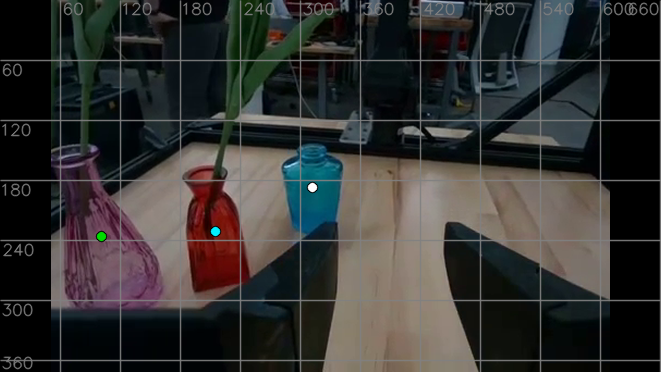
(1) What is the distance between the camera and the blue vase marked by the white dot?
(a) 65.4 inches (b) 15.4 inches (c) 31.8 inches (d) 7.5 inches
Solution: (b) 15.4 inches
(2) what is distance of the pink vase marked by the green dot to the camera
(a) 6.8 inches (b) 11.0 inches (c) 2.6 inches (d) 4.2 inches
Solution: (b) 11.0 inches
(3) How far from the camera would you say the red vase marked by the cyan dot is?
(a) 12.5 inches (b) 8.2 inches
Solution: (a) 12.5 inches
